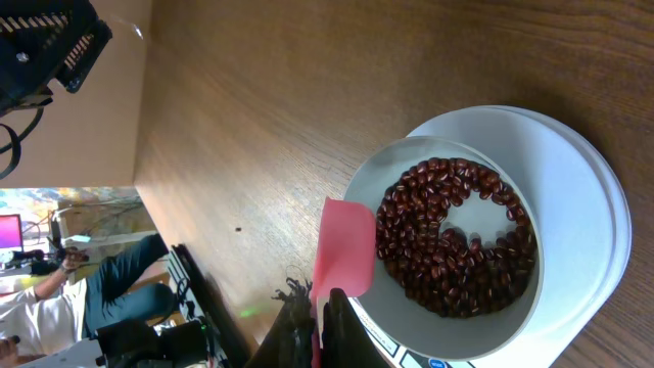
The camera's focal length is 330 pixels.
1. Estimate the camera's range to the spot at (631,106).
about 0.178 meters
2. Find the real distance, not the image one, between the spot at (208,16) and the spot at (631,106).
about 0.547 meters
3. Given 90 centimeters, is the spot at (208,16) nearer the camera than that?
yes
